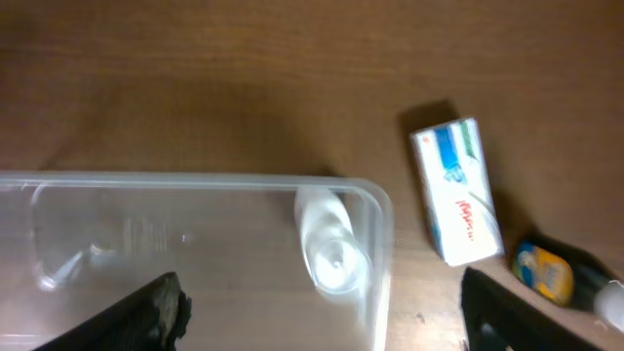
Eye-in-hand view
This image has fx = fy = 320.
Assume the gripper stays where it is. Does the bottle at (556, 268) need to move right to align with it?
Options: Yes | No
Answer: No
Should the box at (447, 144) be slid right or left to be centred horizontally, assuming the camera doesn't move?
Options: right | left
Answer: left
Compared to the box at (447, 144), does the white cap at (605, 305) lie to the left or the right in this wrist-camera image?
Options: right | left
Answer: right
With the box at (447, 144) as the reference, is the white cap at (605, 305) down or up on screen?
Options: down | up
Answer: down
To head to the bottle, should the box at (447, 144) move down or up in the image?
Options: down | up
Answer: down
